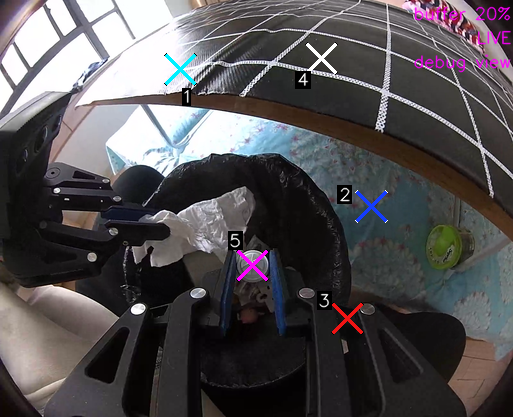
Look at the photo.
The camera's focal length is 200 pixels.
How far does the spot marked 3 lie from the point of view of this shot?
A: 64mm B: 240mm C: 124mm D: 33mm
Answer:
A
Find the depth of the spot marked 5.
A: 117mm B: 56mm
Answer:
A
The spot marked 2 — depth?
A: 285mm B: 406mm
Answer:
A
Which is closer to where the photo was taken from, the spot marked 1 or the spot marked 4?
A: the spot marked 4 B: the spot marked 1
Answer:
A
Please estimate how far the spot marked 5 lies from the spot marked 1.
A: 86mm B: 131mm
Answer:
B
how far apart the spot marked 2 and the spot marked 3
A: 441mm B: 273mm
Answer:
B
